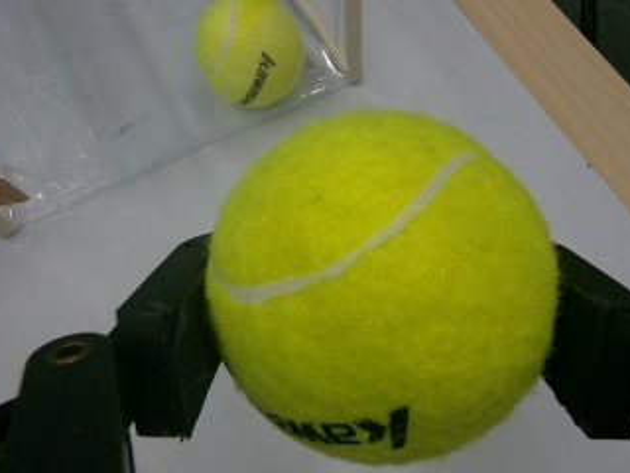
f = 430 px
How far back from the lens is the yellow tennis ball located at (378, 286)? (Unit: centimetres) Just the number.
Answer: 6.0
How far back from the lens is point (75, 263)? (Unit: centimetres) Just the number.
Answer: 25.6
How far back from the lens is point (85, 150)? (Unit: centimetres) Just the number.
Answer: 27.9
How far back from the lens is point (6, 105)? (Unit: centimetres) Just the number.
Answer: 28.9
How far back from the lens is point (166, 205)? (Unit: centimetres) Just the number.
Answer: 26.8
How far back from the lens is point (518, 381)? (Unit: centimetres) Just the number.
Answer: 6.6
